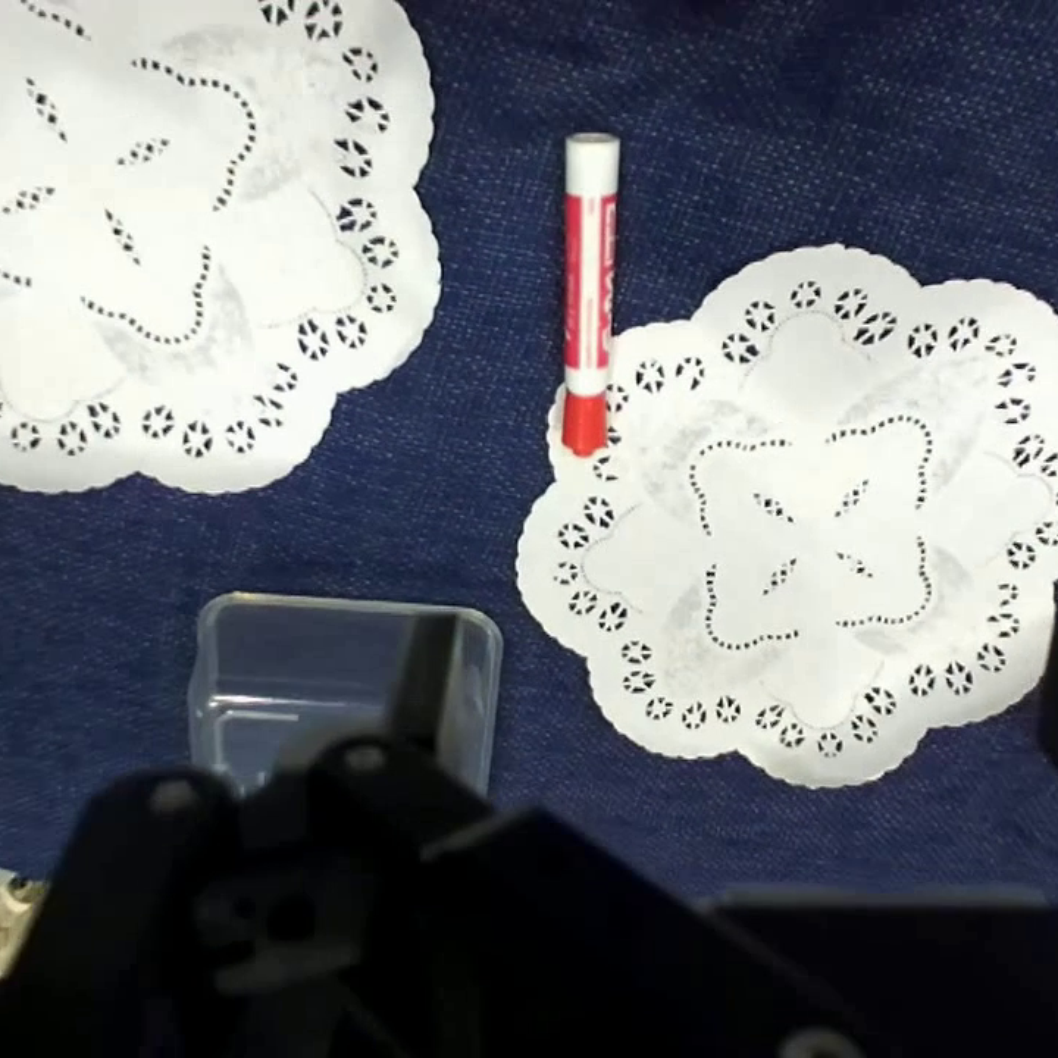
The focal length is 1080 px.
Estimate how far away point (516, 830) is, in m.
0.10
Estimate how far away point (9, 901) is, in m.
0.76
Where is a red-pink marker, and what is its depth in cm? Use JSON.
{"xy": [592, 149], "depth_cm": 36.3}
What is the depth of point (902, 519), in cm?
45.6
